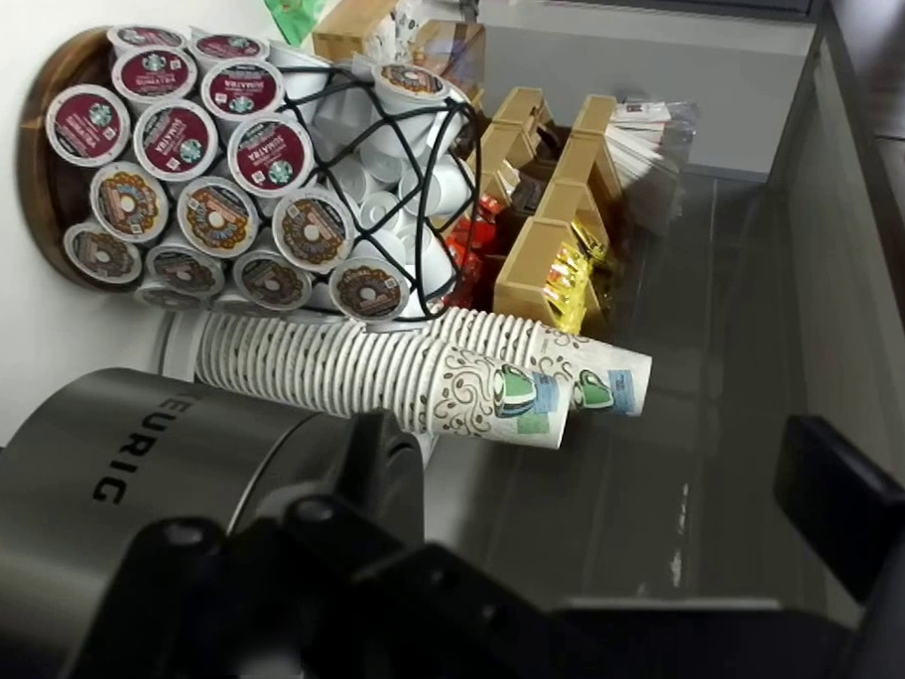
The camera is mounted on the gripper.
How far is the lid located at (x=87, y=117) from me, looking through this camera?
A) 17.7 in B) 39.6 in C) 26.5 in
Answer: A)
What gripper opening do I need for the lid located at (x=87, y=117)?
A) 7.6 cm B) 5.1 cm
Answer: B)
